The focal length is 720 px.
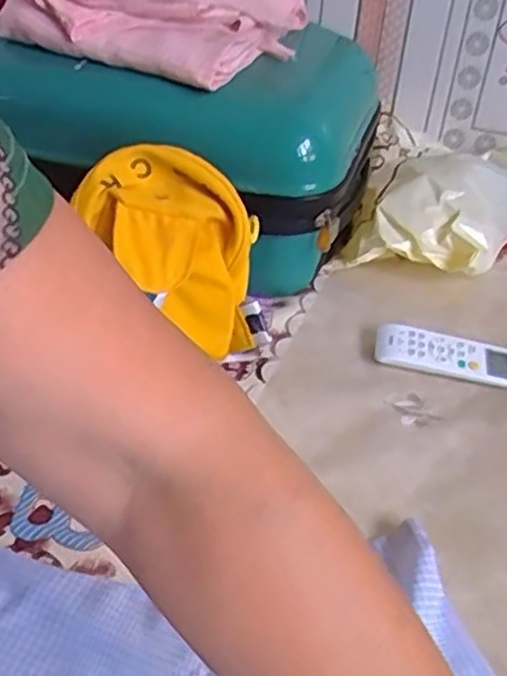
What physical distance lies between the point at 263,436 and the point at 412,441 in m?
0.388

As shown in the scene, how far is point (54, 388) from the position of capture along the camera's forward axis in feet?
0.675

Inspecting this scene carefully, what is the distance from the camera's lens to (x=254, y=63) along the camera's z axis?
0.685 metres

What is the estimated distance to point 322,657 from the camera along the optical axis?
22.1 cm

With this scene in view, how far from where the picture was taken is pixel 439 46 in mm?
879

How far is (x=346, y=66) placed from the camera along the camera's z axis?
2.502 feet

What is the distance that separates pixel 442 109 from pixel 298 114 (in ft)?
1.093

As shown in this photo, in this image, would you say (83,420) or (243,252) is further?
(243,252)

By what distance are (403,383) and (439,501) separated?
0.126 metres

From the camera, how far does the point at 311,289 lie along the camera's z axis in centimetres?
73.8

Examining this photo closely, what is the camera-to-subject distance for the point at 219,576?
0.746 feet

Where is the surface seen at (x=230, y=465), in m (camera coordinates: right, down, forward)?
(-0.007, 0.040, 0.224)

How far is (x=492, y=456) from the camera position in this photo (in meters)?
0.581

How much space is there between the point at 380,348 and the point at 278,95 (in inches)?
9.98

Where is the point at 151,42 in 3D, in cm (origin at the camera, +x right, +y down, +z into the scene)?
(-8.9, -25.8, 63.2)

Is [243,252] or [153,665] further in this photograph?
[243,252]

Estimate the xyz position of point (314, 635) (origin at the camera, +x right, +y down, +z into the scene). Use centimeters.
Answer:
(1.9, 9.2, 22.1)

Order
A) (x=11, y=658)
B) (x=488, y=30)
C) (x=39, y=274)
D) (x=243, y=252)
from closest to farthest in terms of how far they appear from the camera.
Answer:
(x=39, y=274) → (x=11, y=658) → (x=243, y=252) → (x=488, y=30)

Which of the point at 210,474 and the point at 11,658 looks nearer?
the point at 210,474

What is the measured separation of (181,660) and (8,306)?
313 millimetres

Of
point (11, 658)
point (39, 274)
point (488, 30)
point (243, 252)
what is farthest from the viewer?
point (488, 30)

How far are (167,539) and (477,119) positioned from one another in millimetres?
804

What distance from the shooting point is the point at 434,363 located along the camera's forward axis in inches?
25.92
